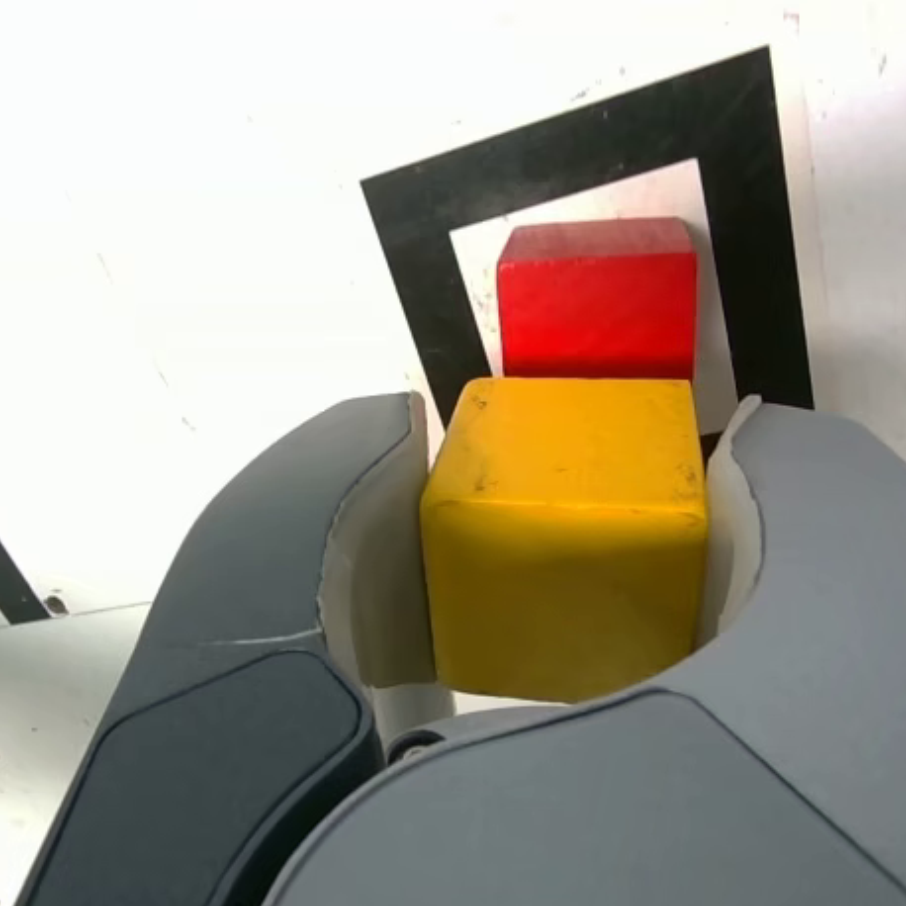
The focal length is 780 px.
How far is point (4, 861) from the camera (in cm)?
37.2
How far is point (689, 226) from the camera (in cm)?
18.5
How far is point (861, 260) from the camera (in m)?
0.182
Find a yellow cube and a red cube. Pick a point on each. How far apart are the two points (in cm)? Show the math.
Yellow cube: pixel (562, 612), depth ≈ 11.3 cm
Red cube: pixel (598, 295), depth ≈ 15.6 cm
Gap in the image plane ≈ 5.8 cm
Depth gap = 15.6 - 11.3 = 4.3 cm
Distance = √(gap in the image plane² + depth gap²) = √(5.8² + 4.3²) = 7.2 cm
